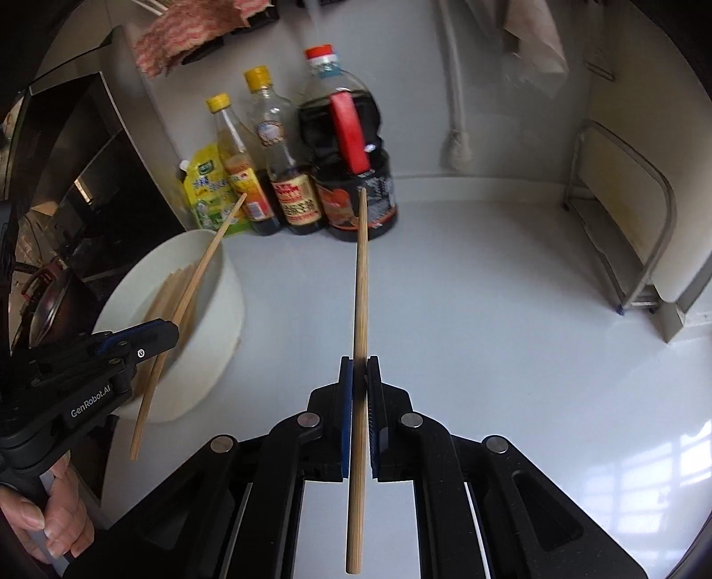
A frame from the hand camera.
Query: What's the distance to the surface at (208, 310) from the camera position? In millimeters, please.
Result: Maybe 232 millimeters.
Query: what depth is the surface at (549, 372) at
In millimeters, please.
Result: Estimated at 209 millimeters.
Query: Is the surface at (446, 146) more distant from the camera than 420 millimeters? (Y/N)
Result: N
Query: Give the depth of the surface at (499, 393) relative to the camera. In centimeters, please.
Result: Approximately 21.4 centimeters.
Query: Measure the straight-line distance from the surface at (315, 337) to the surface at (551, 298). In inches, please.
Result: They're about 10.7 inches apart.
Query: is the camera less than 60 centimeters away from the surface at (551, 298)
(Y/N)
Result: Y
